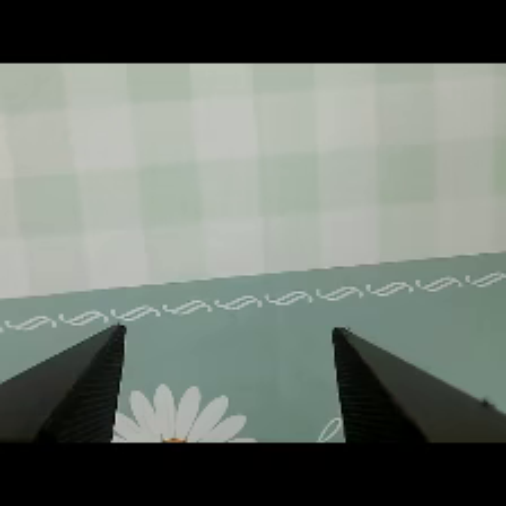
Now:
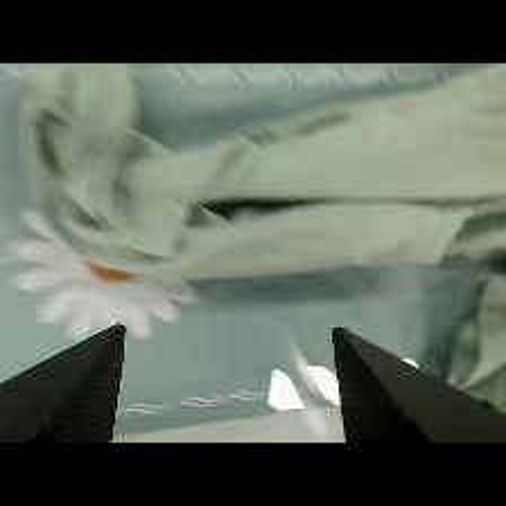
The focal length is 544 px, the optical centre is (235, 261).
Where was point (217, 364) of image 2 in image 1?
out of view
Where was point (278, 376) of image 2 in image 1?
out of view
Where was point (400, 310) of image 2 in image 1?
out of view
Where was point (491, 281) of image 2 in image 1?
out of view
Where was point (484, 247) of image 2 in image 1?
out of view
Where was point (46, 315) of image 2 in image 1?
out of view
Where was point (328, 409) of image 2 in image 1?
out of view
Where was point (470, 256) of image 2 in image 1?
out of view
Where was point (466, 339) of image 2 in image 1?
out of view
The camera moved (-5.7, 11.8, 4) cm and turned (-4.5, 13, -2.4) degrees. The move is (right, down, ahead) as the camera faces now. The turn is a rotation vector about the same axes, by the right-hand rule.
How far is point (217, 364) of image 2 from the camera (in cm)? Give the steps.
In image 1: out of view, so can't triangulate
Depth by eye ≈ 37.2 cm
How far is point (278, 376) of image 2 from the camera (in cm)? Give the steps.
In image 1: out of view, so can't triangulate
Depth by eye ≈ 38.7 cm
